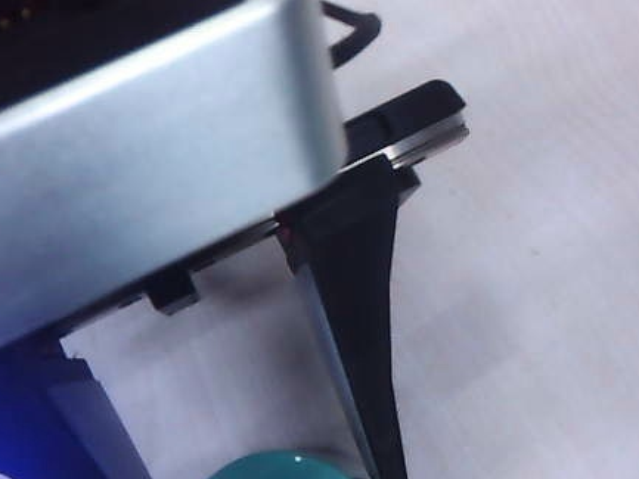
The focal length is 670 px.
Comparing how far the surface at (87, 414) and the surface at (247, 280) are from the camera, the nearer is the surface at (87, 414).
The distance between the lens and the surface at (462, 338) is 21.0 centimeters.
Of the pair the surface at (360, 210) and the surface at (306, 137), the one farther out is the surface at (360, 210).
The surface at (149, 217) appears at a camera distance of 6.6 centimeters.
The surface at (375, 143) appears at a camera distance of 15.2 centimeters.
The real-world distance between the surface at (306, 137) and the surface at (375, 143) is approximately 8.3 centimeters.
The Euclidean distance from the surface at (462, 338) to the surface at (87, 414) measures 11.6 centimeters.
